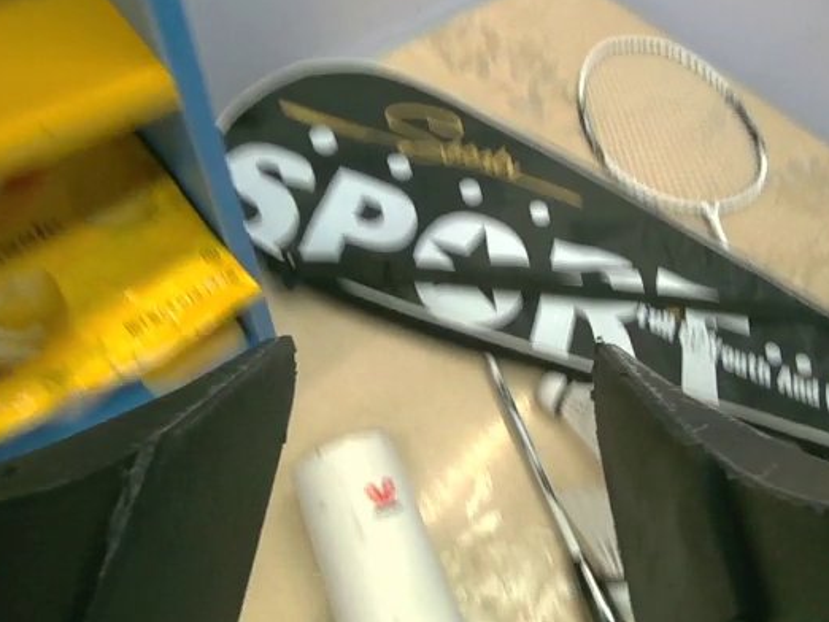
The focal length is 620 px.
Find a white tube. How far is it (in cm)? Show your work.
Location: (378, 562)
Edges: (317, 562), (423, 523)
Apparent span = √((423 - 317)² + (562 - 523)²) = 113 px
Physical span ≈ 6.3 cm
Distance from the camera = focal length · physical span / apparent span = 620 · 6.3 / 113 = 34.6 cm
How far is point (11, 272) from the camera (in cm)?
29.3
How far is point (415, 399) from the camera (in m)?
0.456
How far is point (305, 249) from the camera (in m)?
0.476
